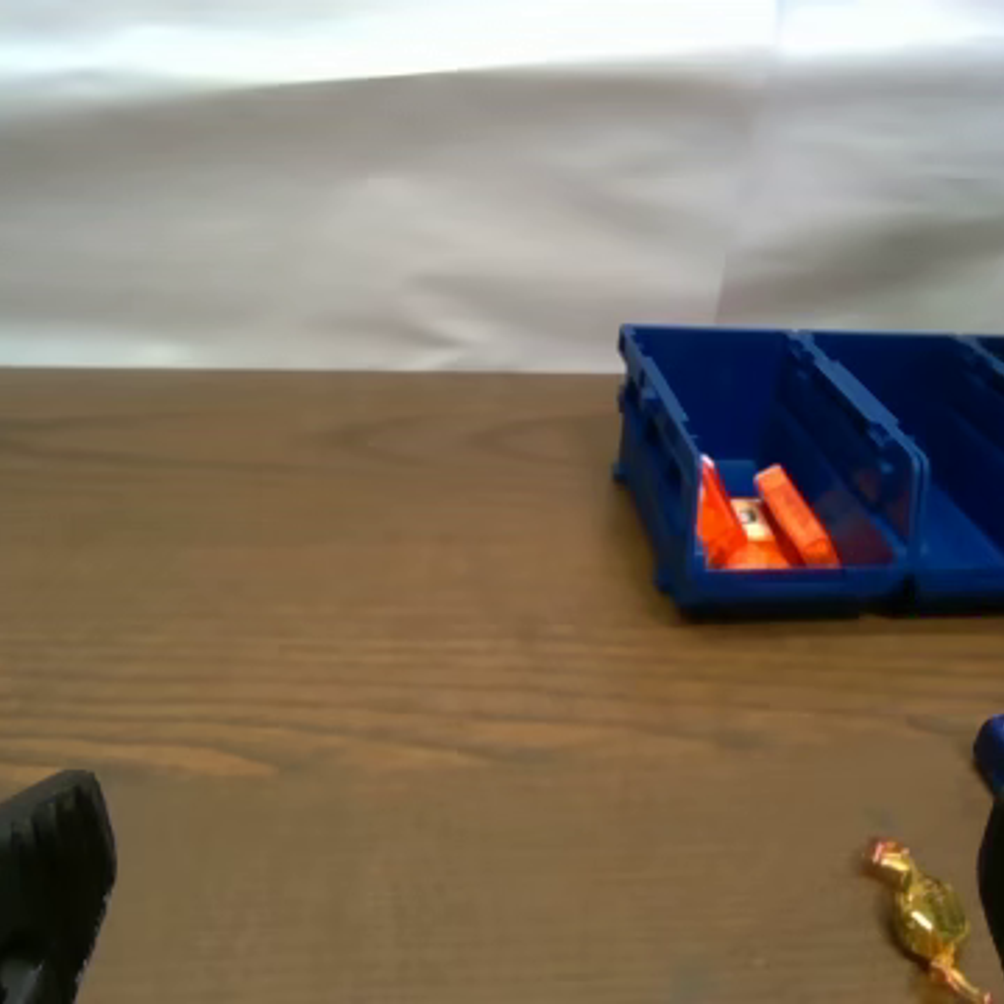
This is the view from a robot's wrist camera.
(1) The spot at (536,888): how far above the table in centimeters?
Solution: 0.0
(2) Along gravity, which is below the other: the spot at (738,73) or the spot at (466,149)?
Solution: spot at (466,149)
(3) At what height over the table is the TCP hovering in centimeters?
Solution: 17.2
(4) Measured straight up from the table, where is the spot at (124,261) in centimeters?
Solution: 7.1
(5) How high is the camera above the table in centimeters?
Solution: 25.3
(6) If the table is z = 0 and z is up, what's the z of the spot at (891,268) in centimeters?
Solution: 8.3
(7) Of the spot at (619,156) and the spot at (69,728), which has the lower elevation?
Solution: spot at (69,728)
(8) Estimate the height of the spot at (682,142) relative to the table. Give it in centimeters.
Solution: 15.7
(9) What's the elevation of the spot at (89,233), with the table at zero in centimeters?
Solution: 8.8
